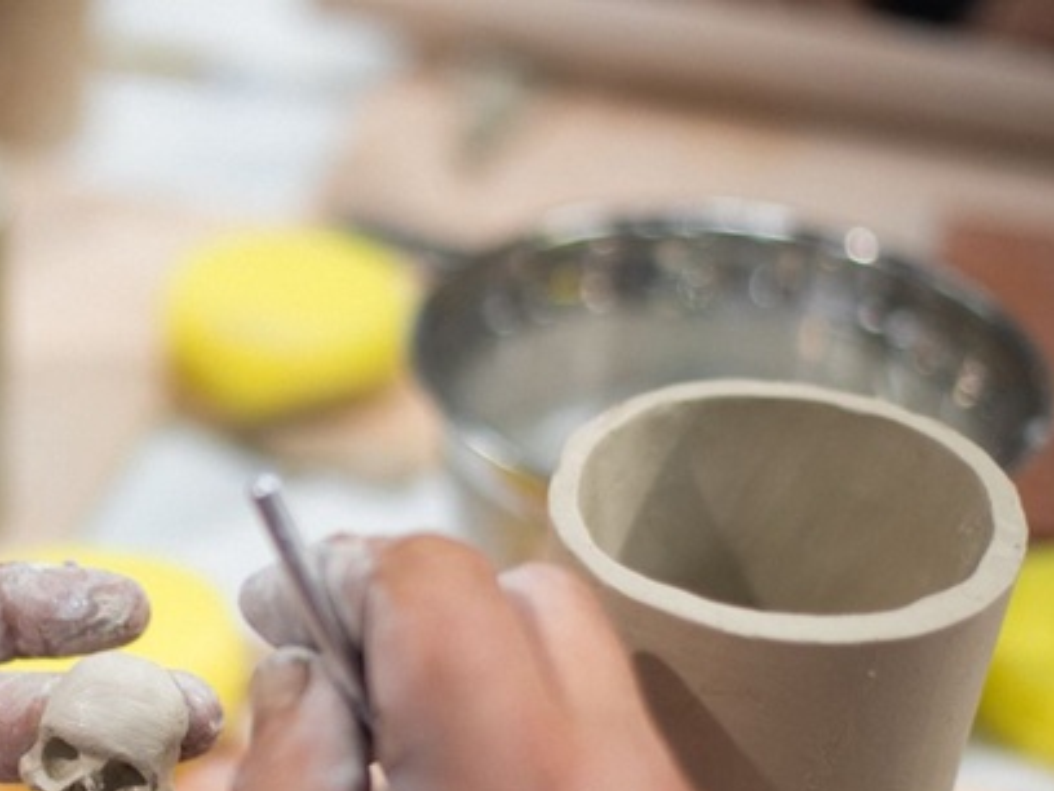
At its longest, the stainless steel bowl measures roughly 15.1 cm.
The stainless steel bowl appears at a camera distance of 77.6 cm.
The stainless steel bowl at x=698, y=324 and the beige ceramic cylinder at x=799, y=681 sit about 27.1 cm from each other.
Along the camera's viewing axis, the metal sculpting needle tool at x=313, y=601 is 49.8 cm out.
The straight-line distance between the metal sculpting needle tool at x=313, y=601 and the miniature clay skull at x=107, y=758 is 7.4 cm.
